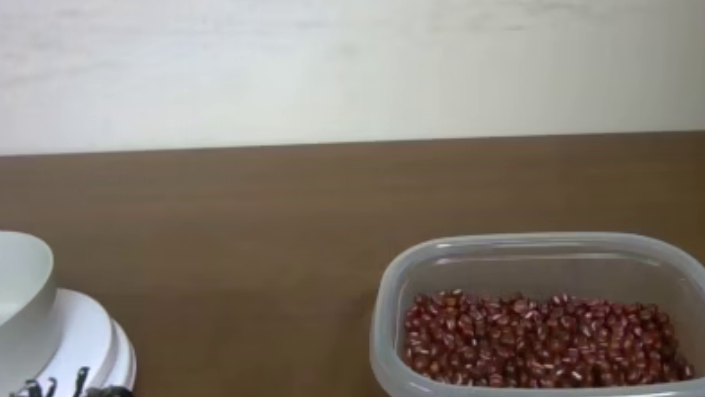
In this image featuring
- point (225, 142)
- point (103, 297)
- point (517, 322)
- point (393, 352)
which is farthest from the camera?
point (225, 142)

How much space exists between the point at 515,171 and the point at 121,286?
34.6cm

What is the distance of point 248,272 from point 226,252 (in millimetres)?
36

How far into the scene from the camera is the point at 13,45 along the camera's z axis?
0.63 meters

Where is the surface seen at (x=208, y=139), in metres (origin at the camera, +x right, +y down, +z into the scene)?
(-0.152, -0.064, 0.656)

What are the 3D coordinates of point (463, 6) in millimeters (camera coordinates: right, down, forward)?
(108, -185, 556)

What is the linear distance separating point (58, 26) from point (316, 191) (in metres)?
0.31

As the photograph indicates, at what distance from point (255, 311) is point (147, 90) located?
338mm

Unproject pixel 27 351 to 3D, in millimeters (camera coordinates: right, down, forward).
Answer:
(-156, 74, 302)

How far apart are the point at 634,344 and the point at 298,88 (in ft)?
1.43

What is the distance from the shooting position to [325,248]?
1.500ft

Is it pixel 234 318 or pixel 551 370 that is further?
pixel 234 318

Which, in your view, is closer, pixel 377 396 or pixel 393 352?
pixel 393 352

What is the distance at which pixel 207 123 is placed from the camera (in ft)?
2.13

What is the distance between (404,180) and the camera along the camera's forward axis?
0.55 m

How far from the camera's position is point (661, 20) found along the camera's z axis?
1.753ft

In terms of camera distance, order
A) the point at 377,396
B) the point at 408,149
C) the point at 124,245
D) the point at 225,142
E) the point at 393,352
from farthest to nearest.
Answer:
the point at 225,142, the point at 408,149, the point at 124,245, the point at 377,396, the point at 393,352

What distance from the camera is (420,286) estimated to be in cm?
30.7

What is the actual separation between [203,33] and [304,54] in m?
0.10

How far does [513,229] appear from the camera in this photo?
0.45 m

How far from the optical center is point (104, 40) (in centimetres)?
61.8

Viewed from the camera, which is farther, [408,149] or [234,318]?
[408,149]

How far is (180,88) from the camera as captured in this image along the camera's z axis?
0.63 metres
